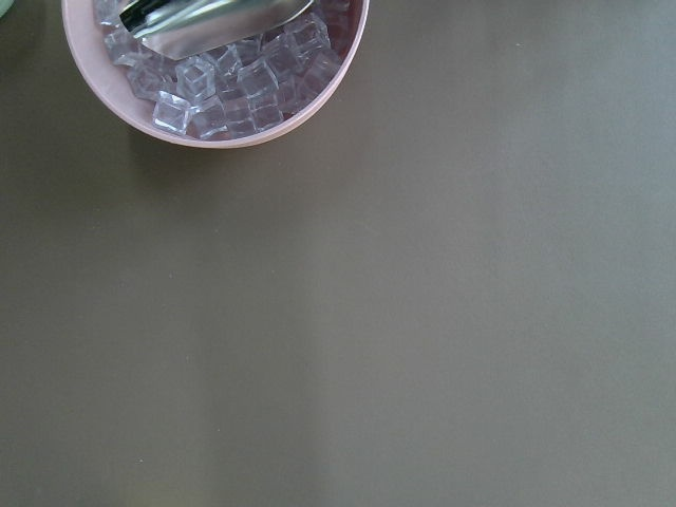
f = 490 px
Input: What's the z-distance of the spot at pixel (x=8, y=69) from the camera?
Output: About 424 mm
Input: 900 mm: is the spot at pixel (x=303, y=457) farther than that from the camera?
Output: No
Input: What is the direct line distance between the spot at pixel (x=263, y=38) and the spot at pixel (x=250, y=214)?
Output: About 139 mm
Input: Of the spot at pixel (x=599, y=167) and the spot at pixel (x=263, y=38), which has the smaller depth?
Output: The spot at pixel (x=263, y=38)
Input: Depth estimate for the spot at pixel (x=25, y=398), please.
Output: About 421 mm
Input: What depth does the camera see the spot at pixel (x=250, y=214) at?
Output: About 411 mm
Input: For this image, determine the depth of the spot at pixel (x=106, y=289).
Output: About 418 mm
